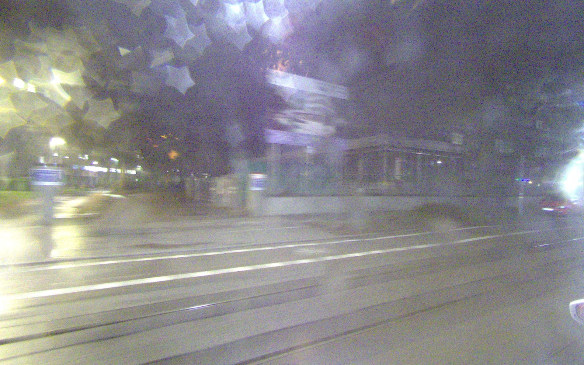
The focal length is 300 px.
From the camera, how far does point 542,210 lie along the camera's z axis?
1959 centimetres

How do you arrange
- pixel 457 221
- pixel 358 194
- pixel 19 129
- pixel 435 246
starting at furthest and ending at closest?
1. pixel 19 129
2. pixel 358 194
3. pixel 457 221
4. pixel 435 246

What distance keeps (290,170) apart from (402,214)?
810 centimetres

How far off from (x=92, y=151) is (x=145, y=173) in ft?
77.2

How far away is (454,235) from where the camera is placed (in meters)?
9.39

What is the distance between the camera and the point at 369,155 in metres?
35.7

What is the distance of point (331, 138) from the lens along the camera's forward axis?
16.5 m

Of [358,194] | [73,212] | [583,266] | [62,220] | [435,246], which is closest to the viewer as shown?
[583,266]

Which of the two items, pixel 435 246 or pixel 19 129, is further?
pixel 19 129

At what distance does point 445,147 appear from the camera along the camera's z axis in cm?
3114

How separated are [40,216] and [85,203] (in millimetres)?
6407

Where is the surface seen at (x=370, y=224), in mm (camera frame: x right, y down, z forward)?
(2935, 1453, 11461)

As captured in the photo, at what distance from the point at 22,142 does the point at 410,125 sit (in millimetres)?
64088

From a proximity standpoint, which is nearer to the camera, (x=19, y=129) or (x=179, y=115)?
(x=179, y=115)

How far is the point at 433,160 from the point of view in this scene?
114ft

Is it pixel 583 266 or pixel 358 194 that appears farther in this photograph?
pixel 358 194

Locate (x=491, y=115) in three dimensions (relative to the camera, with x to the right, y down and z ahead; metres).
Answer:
(10.28, -3.46, 15.61)

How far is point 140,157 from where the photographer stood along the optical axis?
136ft

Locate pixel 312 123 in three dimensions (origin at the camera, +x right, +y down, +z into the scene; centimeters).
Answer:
(96, -312, 1593)

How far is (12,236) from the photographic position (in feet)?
25.2

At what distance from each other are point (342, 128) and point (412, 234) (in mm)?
8671

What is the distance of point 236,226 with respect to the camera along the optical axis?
1055 centimetres

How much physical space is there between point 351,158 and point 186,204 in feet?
81.3
